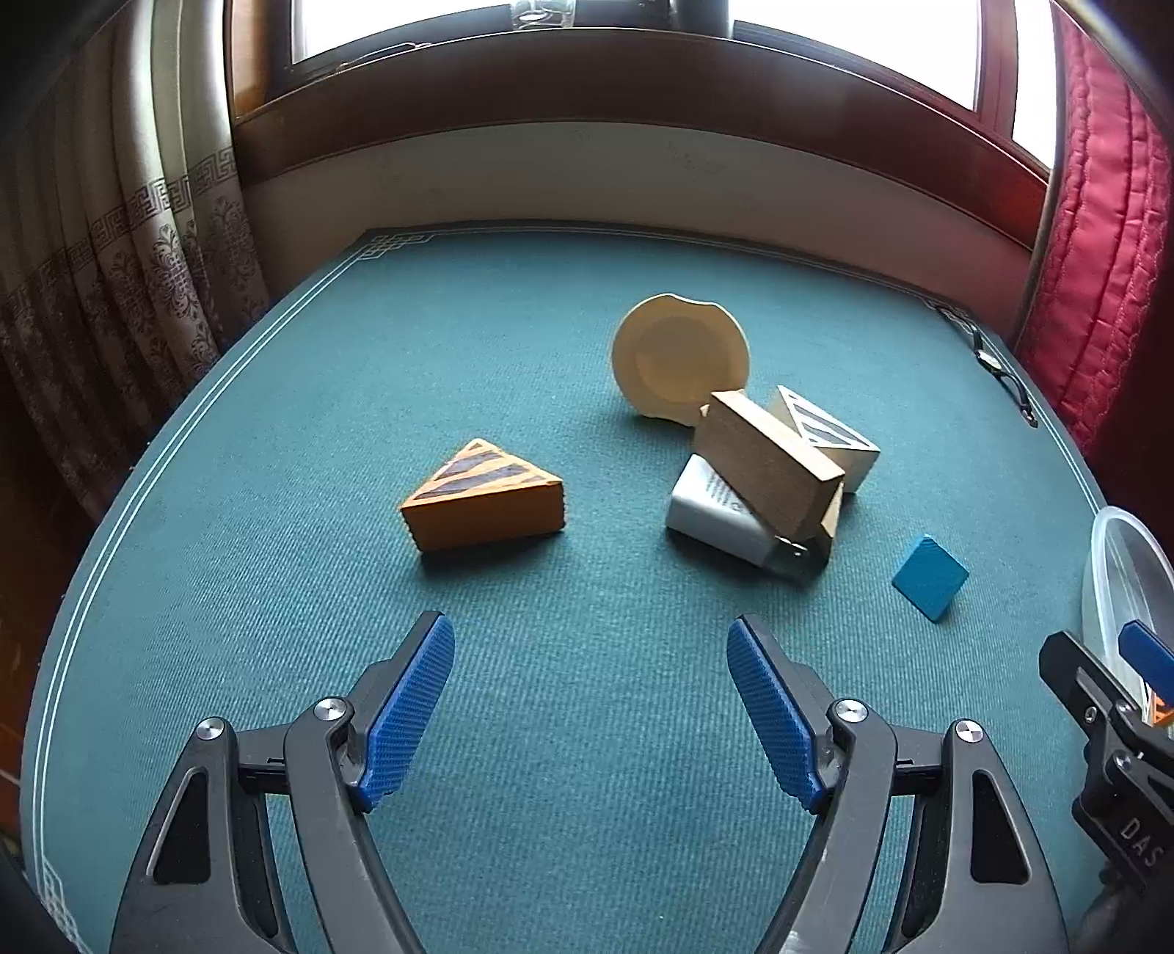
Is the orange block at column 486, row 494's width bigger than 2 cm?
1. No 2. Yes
2. Yes
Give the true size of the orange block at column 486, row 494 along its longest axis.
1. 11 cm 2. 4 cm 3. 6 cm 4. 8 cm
3. 6 cm
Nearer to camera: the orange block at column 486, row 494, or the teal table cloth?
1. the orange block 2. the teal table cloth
2. the teal table cloth
